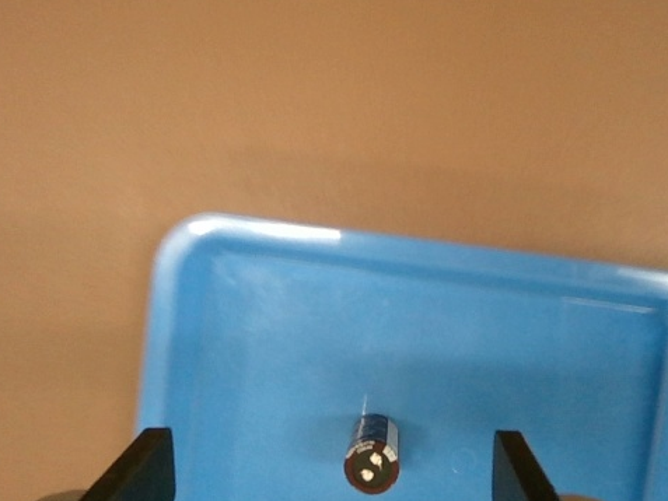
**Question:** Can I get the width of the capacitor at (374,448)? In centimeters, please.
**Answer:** About 2.8 centimeters

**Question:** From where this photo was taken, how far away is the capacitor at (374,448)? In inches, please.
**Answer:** About 11.3 inches

